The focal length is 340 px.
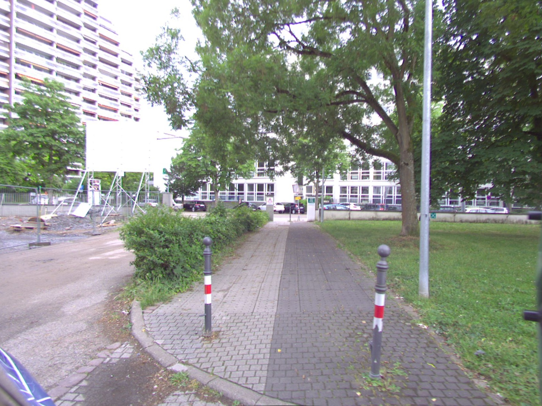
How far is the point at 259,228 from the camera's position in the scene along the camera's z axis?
15568 mm

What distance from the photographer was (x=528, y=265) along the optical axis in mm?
6445

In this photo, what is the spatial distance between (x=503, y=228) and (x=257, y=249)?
15.1 m

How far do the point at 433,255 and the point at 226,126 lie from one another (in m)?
6.13

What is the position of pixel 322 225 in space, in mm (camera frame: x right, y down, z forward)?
(2711, 1144, 17455)

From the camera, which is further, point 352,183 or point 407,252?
point 352,183

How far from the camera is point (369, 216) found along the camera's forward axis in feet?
79.5

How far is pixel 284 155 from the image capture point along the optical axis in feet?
59.8

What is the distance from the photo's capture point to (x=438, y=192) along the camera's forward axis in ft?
45.9

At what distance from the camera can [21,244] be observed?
1156cm

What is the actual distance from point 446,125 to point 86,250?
15.5 meters

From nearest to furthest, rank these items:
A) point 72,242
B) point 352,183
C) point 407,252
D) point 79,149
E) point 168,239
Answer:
1. point 168,239
2. point 407,252
3. point 72,242
4. point 79,149
5. point 352,183

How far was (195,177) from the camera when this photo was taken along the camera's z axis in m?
47.3

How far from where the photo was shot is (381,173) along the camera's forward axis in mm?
56481

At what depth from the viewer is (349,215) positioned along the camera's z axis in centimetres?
2431

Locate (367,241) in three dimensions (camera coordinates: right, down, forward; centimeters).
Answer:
(285, 111, 985)

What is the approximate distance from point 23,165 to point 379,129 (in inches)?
2158

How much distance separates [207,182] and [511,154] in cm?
5026

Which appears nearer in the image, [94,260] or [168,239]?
[168,239]

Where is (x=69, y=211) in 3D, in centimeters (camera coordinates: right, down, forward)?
(-1300, 57, 2235)

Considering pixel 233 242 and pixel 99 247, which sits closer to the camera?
pixel 233 242

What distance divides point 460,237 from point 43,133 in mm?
33683

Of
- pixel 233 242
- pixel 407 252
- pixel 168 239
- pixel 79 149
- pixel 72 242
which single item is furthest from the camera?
pixel 79 149
